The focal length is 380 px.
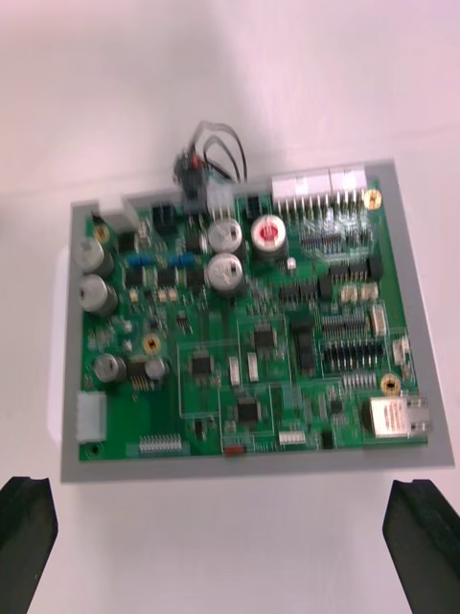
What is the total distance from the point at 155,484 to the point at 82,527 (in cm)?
7.2

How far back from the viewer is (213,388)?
0.196 meters

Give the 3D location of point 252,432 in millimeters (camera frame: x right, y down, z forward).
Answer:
(14, 62, 188)

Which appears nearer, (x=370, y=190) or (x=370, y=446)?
(x=370, y=446)

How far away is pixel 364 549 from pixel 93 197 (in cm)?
40.8

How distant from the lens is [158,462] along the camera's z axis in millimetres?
191

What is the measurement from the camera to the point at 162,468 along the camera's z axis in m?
0.190

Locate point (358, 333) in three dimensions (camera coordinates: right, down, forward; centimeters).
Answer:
(6.8, 1.3, 19.1)

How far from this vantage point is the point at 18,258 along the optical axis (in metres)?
0.392

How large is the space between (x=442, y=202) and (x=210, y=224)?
25.0cm

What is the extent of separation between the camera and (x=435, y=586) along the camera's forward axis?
7.8cm

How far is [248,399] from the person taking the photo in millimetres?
191

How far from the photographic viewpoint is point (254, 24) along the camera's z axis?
441 mm

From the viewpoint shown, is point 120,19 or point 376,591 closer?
point 376,591

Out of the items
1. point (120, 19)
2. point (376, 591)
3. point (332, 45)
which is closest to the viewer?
point (376, 591)

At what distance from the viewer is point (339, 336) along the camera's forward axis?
192 millimetres

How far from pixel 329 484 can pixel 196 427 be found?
0.169 metres
